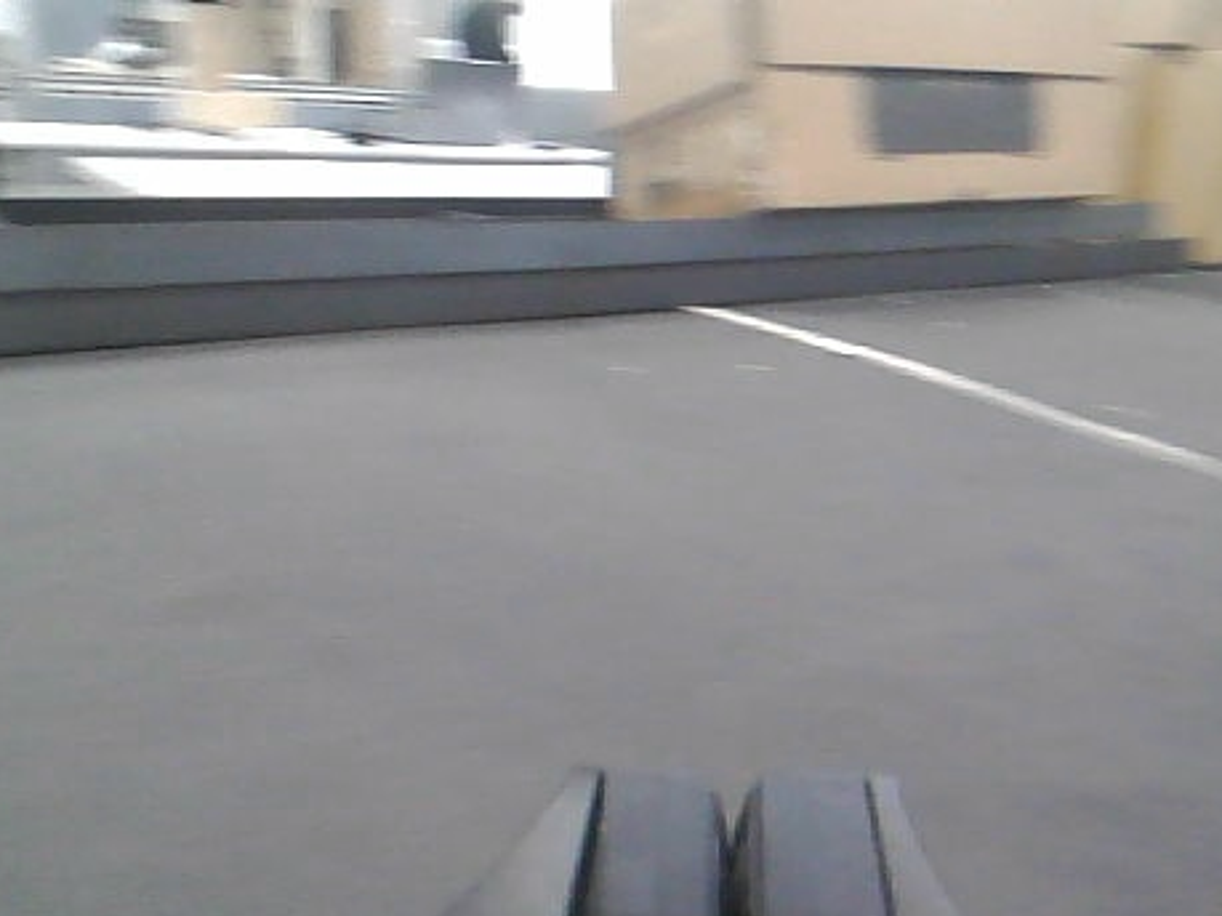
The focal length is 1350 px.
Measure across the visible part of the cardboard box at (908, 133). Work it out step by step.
True span: about 55.1 cm
Edge pixels: (619, 149), (1118, 123)
Span in the image = sqrt((1118 - 619)^2 + (149 - 123)^2) = 500 px
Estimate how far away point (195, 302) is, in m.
1.02
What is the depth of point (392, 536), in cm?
64.2
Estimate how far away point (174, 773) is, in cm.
42.8
